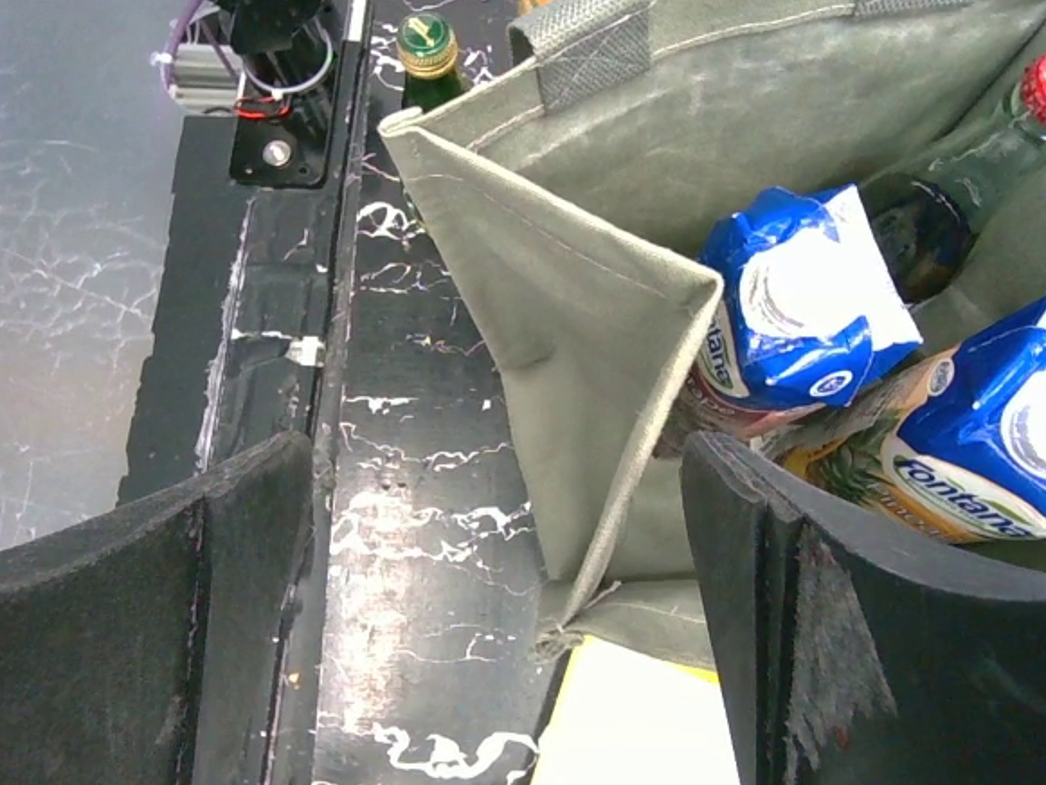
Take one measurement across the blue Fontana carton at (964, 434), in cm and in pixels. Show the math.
Real span: about 7.9 cm
Opposite edges: (926, 362), (1019, 538)
Apparent span = sqrt((1019 - 926)^2 + (538 - 362)^2) = 199 px
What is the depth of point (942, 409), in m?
0.264
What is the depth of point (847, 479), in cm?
32.9
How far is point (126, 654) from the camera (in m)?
0.080
